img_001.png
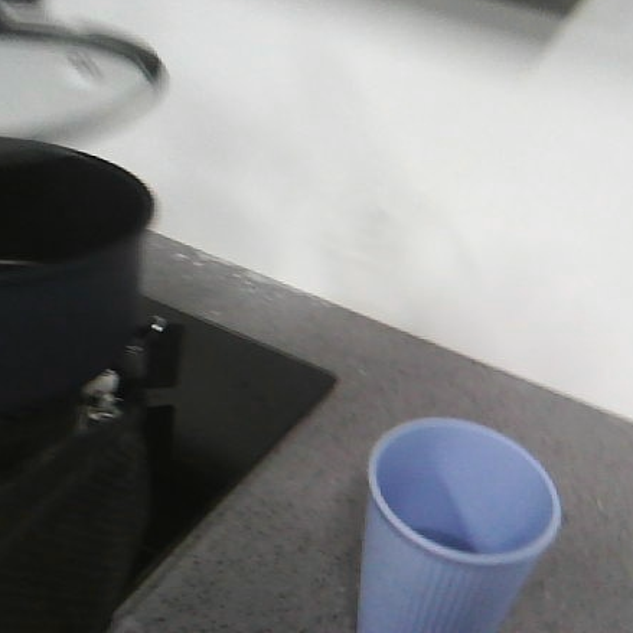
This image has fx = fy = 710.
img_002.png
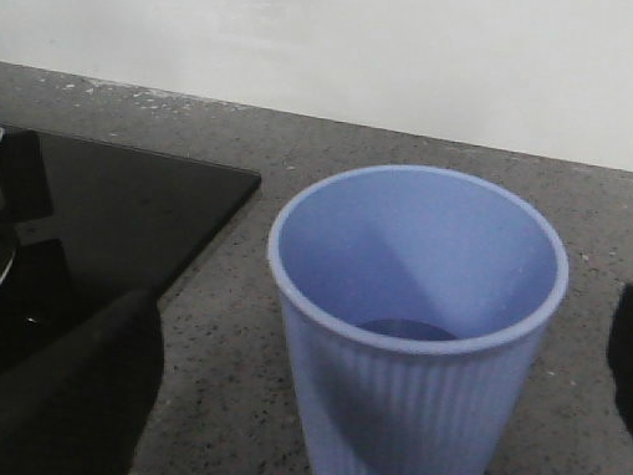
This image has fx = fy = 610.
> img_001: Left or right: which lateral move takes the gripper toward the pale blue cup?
Right.
